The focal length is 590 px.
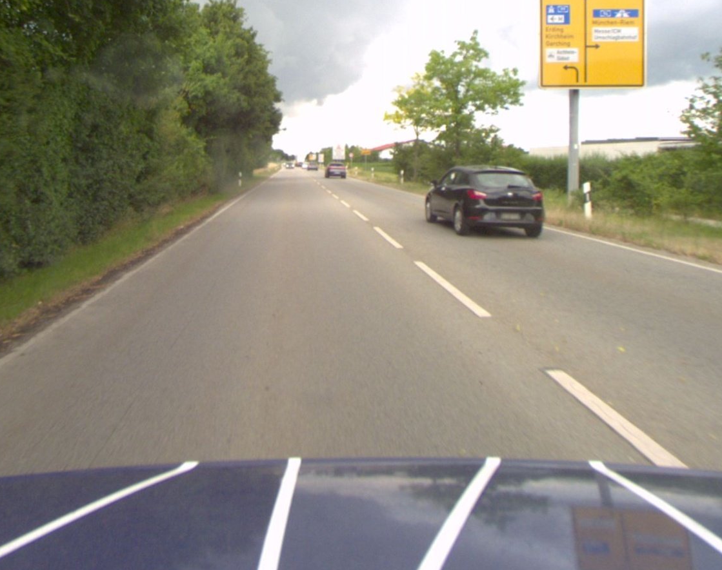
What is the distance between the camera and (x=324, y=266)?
361 inches

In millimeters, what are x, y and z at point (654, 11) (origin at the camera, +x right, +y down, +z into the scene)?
(9027, -8506, 18013)

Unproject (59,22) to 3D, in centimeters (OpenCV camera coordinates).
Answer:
(-470, -400, 806)

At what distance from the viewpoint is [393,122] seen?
121ft

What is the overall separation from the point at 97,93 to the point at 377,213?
903 centimetres

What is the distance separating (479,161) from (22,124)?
68.4ft

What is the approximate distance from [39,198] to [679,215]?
13.6 m

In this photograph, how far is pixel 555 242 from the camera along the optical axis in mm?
11249

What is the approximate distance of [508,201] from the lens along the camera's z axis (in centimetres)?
1042

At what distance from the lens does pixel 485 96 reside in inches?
1001

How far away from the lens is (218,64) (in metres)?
20.7

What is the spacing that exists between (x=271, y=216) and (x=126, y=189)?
18.3 ft

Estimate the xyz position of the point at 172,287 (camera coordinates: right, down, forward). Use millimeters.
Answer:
(-2571, 31, 7841)

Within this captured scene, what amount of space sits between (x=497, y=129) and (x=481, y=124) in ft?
20.4

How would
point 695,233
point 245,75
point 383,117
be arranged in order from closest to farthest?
point 695,233 → point 245,75 → point 383,117

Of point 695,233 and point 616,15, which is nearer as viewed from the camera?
point 695,233

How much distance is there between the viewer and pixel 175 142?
17279 millimetres

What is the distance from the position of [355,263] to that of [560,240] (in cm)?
379

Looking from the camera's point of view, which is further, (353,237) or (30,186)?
(353,237)

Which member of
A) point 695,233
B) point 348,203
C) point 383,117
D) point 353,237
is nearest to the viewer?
point 353,237

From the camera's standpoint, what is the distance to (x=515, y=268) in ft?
29.9

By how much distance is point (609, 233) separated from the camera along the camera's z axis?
40.9 feet

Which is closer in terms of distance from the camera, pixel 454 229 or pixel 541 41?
pixel 454 229
